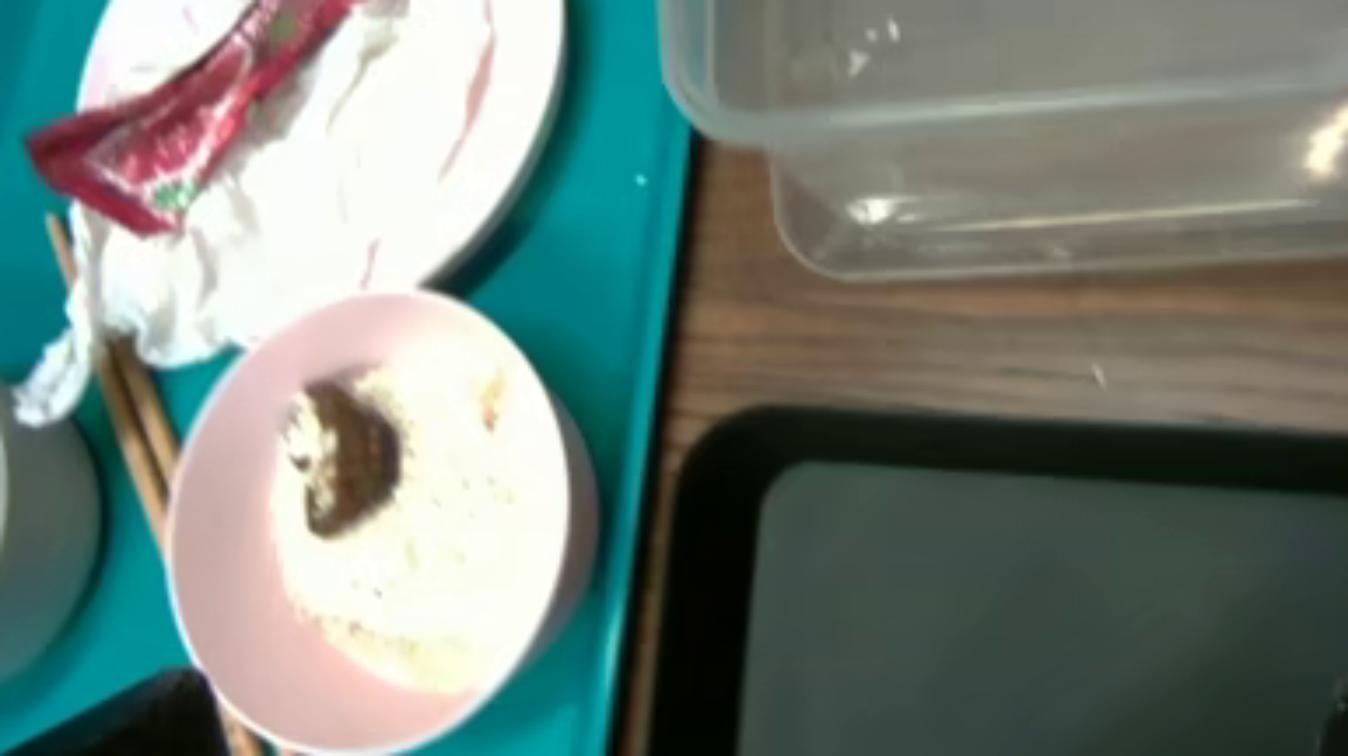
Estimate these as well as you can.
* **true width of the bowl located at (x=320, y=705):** 4 in
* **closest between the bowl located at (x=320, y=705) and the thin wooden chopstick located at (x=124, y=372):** the bowl
